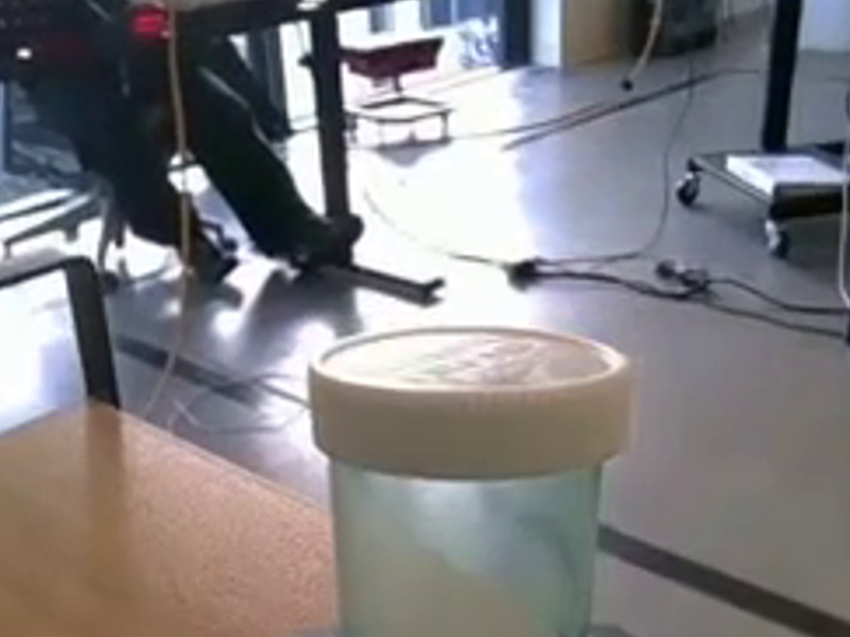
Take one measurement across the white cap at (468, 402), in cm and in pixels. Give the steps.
Physical span ≈ 2.4 cm
Edges: (313, 402), (631, 402)
Span in the image = 631 - 313 = 318 px
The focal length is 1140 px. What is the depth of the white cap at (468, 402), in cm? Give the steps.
Depth = focal length × physical span / span in the image = 1140 × 2.4 / 318 = 8.6 cm
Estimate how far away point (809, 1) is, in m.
3.678
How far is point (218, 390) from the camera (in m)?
2.592
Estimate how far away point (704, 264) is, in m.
3.017
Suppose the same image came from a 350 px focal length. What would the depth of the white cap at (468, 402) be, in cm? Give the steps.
Depth = focal length × physical span / span in the image = 350 × 2.4 / 318 = 2.6 cm
